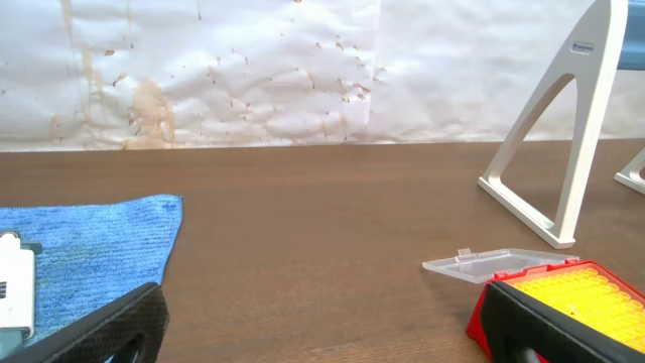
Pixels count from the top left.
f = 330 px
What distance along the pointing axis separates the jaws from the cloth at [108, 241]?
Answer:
around 0.207 metres
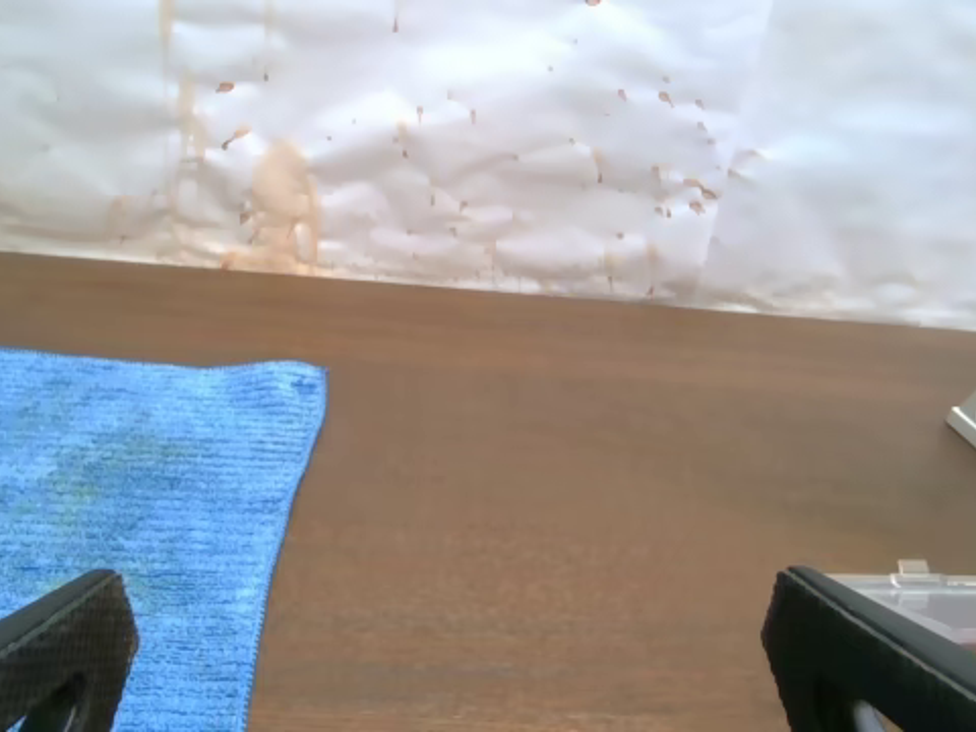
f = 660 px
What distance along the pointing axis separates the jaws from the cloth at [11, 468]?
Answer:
around 0.206 metres
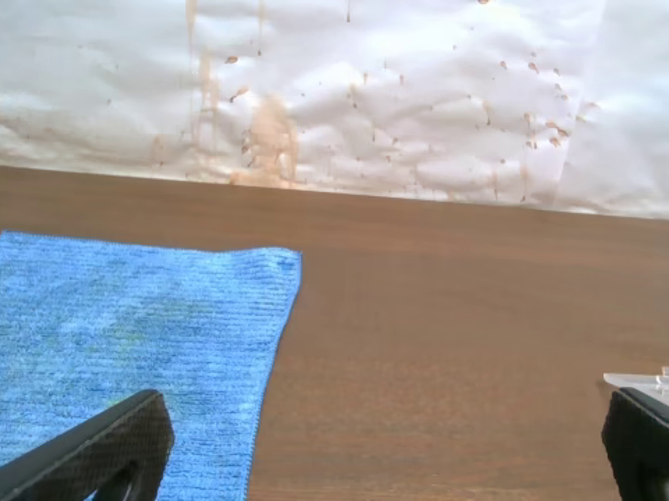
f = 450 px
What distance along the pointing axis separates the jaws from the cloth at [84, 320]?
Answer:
around 0.206 metres
